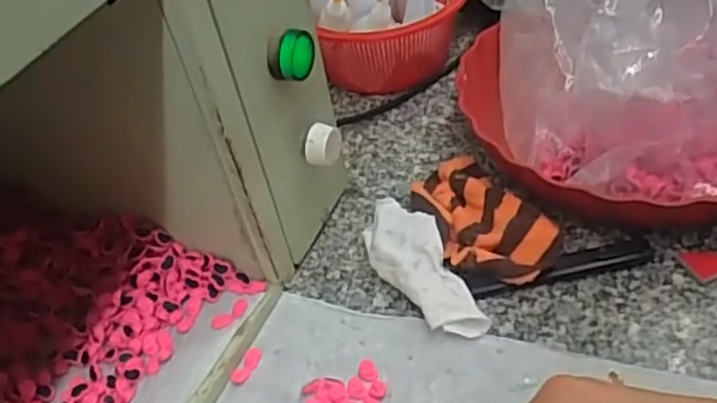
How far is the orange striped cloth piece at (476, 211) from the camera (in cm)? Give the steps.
Edge pixels: (415, 181), (537, 276)
Real span ≈ 10.0 cm
Span in the image = √((537 − 415)² + (276 − 181)²) = 155 px
Focal length ≈ 700 px
Depth = focal length × real span / span in the image = 700 × 10.0 / 155 = 45.2 cm
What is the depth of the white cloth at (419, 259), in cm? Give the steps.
Edge pixels: (388, 196), (465, 337)
Real span ≈ 10.0 cm
Span in the image = √((465 − 388)² + (337 − 196)²) = 161 px
Depth = focal length × real span / span in the image = 700 × 10.0 / 161 = 43.5 cm
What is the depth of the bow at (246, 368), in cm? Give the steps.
Edge pixels: (259, 348), (235, 384)
Real span ≈ 2.5 cm
Span in the image = √((259 − 235)² + (384 − 348)²) = 43 px
Depth = focal length × real span / span in the image = 700 × 2.5 / 43 = 40.7 cm
